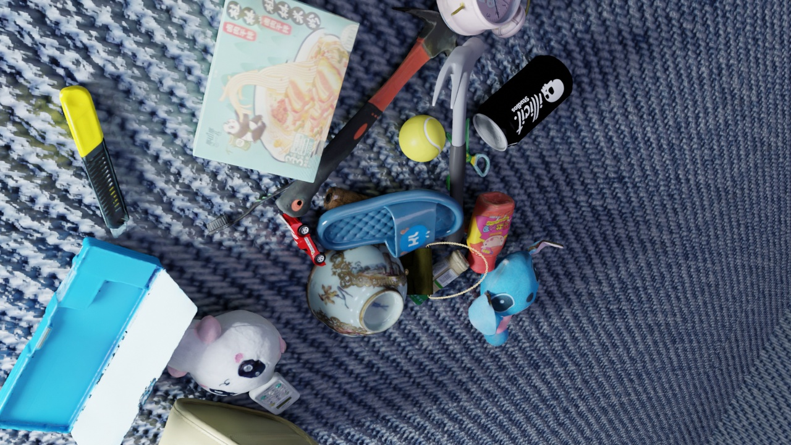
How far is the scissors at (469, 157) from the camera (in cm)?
89.2
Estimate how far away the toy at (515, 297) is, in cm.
101.8
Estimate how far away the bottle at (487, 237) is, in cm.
92.0
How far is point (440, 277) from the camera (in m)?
0.909
